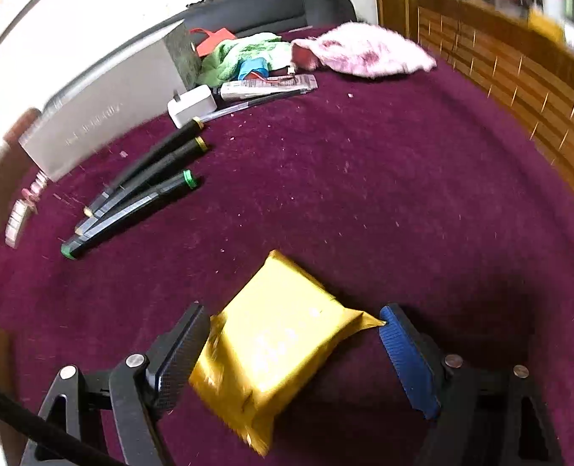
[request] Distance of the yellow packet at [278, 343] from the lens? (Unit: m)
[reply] 0.100 m.
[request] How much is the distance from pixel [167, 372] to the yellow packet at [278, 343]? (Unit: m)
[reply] 0.047 m.
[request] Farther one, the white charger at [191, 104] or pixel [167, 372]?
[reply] The white charger at [191, 104].
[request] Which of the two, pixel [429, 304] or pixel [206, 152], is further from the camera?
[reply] Pixel [206, 152].
